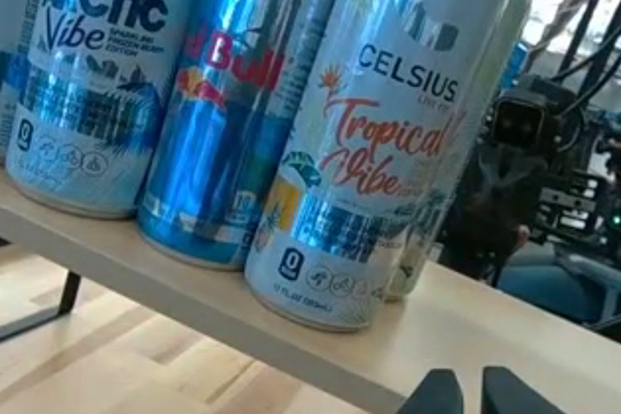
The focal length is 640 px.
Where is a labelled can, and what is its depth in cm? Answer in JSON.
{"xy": [381, 121], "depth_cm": 21.4}
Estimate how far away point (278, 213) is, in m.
0.234
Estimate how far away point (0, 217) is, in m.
0.238
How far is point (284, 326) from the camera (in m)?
0.239
